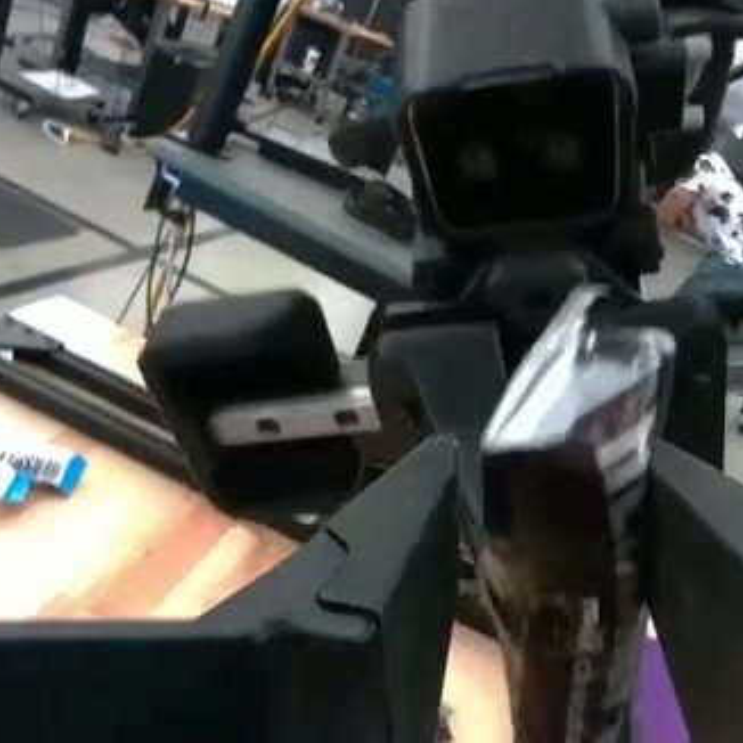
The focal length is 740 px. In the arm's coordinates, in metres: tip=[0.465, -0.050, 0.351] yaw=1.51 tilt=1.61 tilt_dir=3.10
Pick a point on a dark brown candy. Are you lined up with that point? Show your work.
Dark brown candy: at (577, 470)
Where the gripper would land if it went straight down: below the picture
Gap right in the picture ≈ -0.004 m
Gap up in the picture ≈ -0.022 m (as if seen from straight overhead; perspective puts the point's pixel above the landing spot)
Picture right, in the arm's axes = (cos(yaw), sin(yaw)) = (cos(1.51), sin(1.51)) = (0.061, 0.998)
Picture up, in the arm's axes = (-sin(yaw), cos(yaw)) = (-0.998, 0.061)
Move = gap right * picture right + gap up * picture up = -0.004 * (0.061, 0.998) + (-0.022) * (-0.998, 0.061) = (0.022, -0.005) m
Goal = tip + move = (0.465, -0.050) + (0.022, -0.005) = (0.487, -0.055) m
Length of the move = sqrt(0.022^2 + (-0.005)^2) = 0.023 m
Lined up (within 0.02 m)? 0.023 >= 0.02, so no
